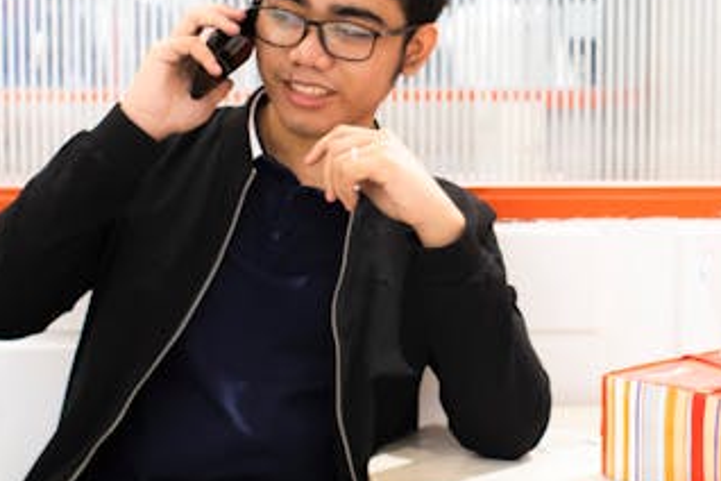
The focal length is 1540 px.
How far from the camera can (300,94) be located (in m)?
1.77

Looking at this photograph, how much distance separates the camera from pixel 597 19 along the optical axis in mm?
2118

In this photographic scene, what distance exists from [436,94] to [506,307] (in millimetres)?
513

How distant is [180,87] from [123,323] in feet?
0.91

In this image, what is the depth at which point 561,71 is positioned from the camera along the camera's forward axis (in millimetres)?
2133

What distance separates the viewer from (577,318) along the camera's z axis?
2088mm

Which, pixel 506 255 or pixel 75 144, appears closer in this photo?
pixel 75 144

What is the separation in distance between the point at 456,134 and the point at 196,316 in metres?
0.52

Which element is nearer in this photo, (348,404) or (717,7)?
(348,404)

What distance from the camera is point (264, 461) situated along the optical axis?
1.77 meters

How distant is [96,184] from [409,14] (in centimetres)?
41

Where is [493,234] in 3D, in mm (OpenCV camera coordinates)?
(162, -7, 1879)

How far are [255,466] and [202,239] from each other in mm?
265

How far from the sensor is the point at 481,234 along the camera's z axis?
71.7 inches

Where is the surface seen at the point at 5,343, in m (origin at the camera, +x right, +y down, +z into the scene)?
(-0.47, 0.14, 2.11)

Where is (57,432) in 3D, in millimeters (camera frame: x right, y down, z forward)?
(-342, 216, 1792)

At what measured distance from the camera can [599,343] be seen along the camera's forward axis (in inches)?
82.4

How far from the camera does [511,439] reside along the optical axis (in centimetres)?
170

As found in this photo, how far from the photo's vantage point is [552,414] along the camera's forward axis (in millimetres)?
1982

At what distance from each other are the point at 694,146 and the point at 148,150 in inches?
31.7

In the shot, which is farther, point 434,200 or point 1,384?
point 1,384
